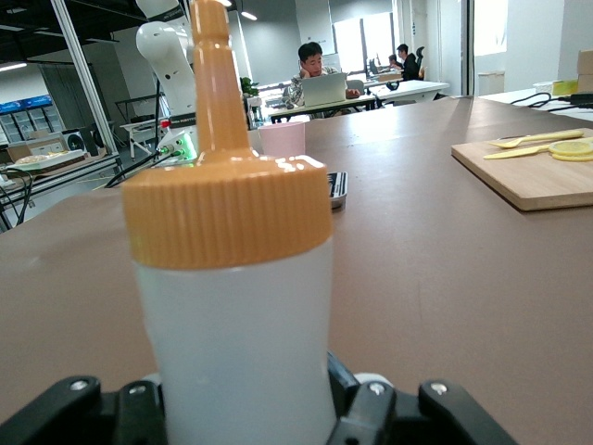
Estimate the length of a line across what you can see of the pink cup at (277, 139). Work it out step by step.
True size: about 6.6 cm
Opposite edges: (261, 141), (303, 138)
Size in the image = sqrt((303 - 261)^2 + (141 - 138)^2) = 42 px
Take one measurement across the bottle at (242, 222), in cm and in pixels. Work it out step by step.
True size: about 4.6 cm
Opposite edges: (127, 224), (331, 221)
Size in the image = sqrt((331 - 127)^2 + (224 - 221)^2) = 204 px
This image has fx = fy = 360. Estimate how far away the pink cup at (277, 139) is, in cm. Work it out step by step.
Distance from the camera = focal length * true size / size in the image = 360 * 6.6 / 42 = 56.6 cm
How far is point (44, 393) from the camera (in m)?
0.094
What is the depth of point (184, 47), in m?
1.026
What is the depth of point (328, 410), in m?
0.103
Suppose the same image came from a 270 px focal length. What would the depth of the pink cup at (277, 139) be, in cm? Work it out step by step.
Distance from the camera = focal length * true size / size in the image = 270 * 6.6 / 42 = 42.4 cm
